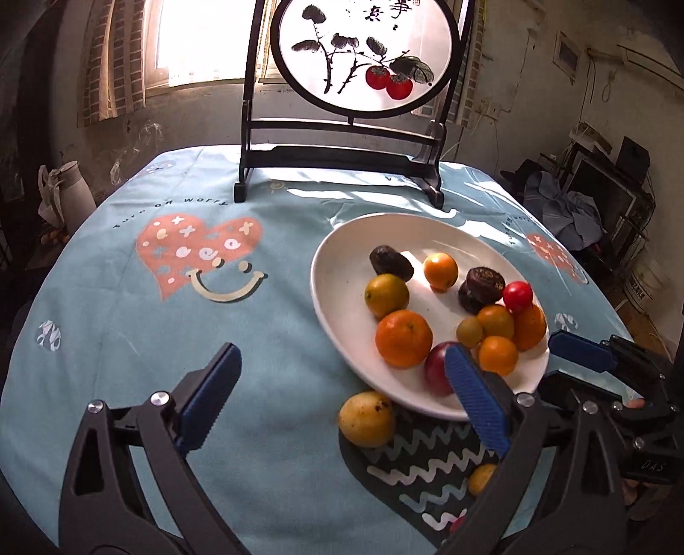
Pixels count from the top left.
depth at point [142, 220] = 10.6in
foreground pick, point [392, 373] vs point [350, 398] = point [350, 398]
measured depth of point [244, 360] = 7.2in
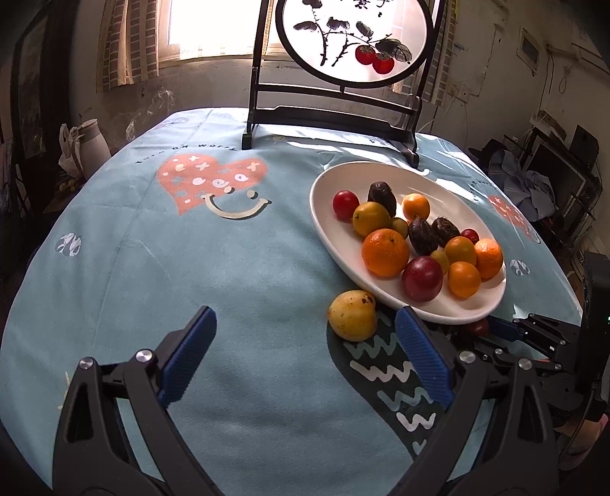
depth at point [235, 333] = 6.2in
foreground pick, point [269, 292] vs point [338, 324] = point [338, 324]
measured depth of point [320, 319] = 7.1in
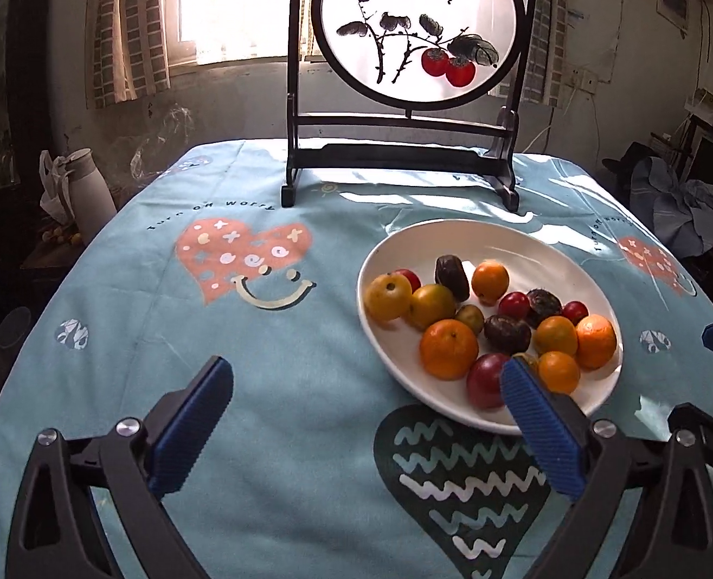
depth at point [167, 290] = 11.5in
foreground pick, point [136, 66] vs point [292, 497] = point [292, 497]
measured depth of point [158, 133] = 33.7in
